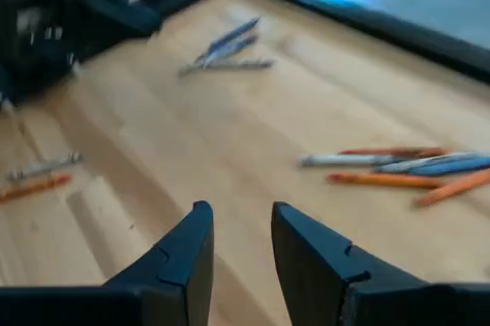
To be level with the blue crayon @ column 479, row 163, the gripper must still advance 16.6 cm.
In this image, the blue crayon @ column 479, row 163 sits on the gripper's right.
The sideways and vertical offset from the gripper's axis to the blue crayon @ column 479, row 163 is 21.2 cm right and 4.7 cm down.
